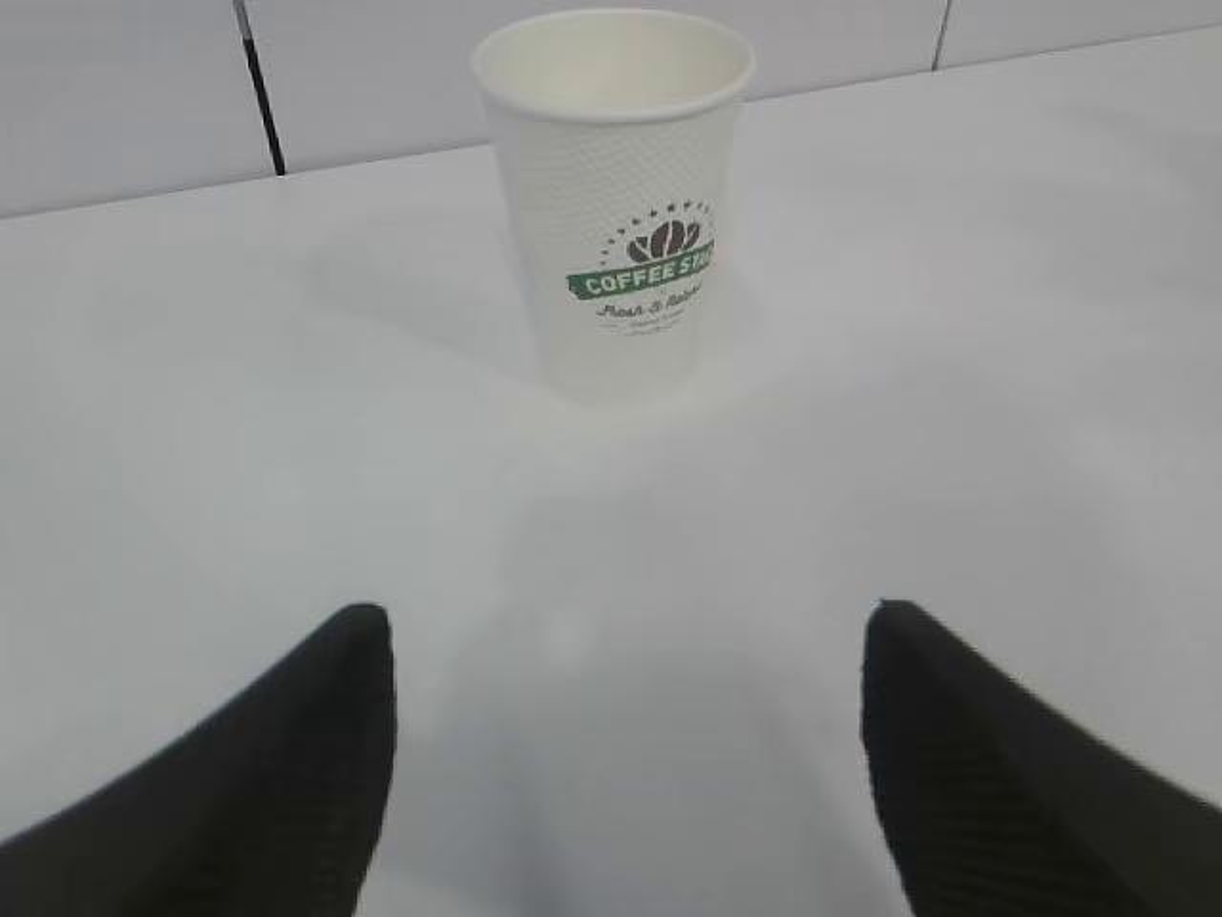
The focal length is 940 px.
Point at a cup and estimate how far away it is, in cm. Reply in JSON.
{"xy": [615, 201], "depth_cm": 27.8}
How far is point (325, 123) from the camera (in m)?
0.485
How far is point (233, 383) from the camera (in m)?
0.357
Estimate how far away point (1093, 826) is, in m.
0.070
